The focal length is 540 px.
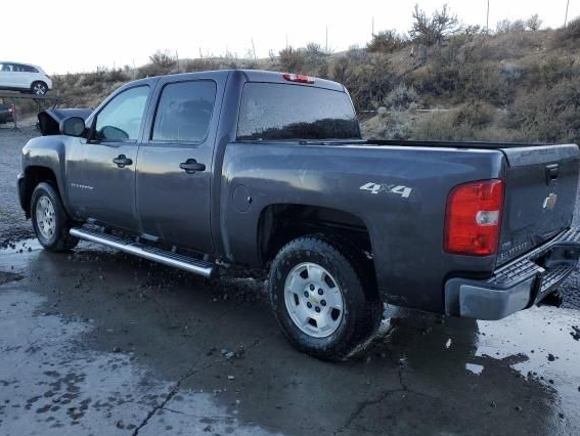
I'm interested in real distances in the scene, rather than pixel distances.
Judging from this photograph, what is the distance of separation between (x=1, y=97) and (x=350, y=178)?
30025 mm

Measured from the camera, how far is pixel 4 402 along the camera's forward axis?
322 centimetres

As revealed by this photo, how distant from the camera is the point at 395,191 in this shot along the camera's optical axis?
315cm

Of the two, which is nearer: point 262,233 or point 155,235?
point 262,233

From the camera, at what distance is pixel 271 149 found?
12.6 feet

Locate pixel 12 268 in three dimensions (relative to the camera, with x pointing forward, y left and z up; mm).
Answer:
(5847, 2981, -544)

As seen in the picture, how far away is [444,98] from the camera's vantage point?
60.1 feet

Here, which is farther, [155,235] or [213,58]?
[213,58]

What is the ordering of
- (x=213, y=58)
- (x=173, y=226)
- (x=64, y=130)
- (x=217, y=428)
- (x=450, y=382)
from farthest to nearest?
(x=213, y=58) → (x=64, y=130) → (x=173, y=226) → (x=450, y=382) → (x=217, y=428)

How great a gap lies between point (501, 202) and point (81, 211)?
445 cm

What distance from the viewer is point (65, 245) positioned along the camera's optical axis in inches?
248

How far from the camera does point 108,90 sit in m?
35.0

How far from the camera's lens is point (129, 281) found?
17.8 feet

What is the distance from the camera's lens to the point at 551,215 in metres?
3.67

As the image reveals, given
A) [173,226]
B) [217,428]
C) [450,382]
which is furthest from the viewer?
[173,226]

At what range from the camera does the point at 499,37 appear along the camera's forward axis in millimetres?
25004

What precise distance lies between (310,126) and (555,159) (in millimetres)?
2070

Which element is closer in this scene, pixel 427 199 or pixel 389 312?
pixel 427 199

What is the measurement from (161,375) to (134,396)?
0.96 ft

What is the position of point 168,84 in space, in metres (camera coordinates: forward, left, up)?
(4.83, 1.09, 1.20)

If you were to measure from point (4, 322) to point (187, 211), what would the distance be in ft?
5.64

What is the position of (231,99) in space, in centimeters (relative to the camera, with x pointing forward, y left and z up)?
(422, 46, 93)

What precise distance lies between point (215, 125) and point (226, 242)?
36.3 inches
